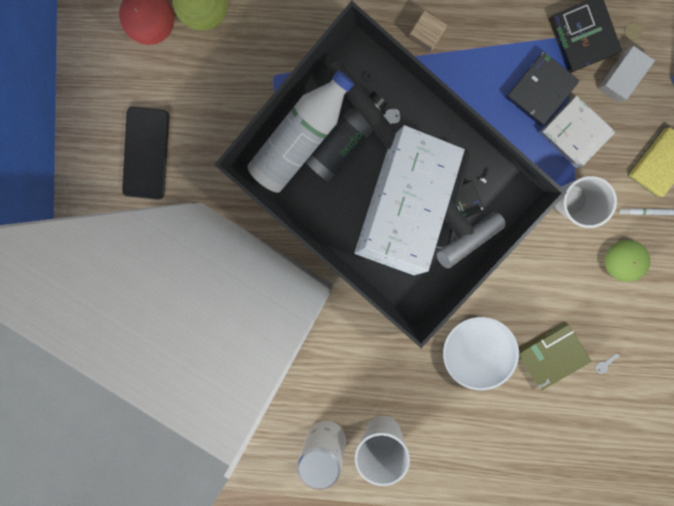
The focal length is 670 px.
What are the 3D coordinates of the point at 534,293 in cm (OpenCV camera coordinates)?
(31.4, 6.5, 107.4)

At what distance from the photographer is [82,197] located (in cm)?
111.7

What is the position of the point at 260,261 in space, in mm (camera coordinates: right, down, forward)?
(-108, 11, 956)

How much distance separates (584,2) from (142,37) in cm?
66.1

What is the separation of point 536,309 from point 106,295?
29.11 inches

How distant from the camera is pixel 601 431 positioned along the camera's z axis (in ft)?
3.57

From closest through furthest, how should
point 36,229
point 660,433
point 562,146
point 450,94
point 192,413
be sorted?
1. point 192,413
2. point 36,229
3. point 450,94
4. point 562,146
5. point 660,433

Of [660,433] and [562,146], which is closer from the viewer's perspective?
[562,146]

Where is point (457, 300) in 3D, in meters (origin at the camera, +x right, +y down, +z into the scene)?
(0.176, 0.070, 0.989)

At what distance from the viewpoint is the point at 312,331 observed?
3.641 feet

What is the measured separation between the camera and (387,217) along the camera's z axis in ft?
2.99

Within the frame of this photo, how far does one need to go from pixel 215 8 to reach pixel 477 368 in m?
0.69

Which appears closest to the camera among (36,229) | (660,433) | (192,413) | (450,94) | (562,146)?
(192,413)

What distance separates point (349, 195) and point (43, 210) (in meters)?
0.49

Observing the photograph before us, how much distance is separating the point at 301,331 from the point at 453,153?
36.0 centimetres

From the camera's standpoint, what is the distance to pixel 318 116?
3.150 feet

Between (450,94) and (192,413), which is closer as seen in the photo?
(192,413)

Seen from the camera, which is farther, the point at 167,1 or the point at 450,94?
the point at 167,1

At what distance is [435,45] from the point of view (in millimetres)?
1044

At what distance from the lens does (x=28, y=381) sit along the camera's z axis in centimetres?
41.0

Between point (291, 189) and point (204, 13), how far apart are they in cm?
29.4

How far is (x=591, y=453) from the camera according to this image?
109.4 cm

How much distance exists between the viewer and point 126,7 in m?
1.00
